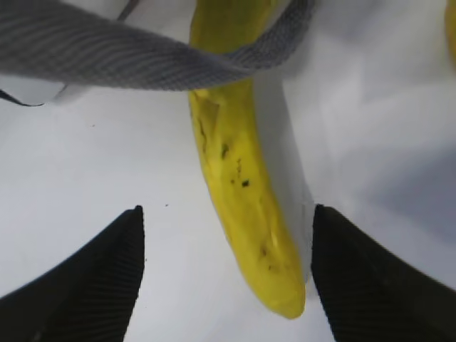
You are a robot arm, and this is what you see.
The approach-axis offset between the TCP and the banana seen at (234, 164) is 5.1 centimetres.
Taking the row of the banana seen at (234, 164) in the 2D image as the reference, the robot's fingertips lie below it.
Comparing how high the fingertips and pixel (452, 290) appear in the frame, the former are higher.
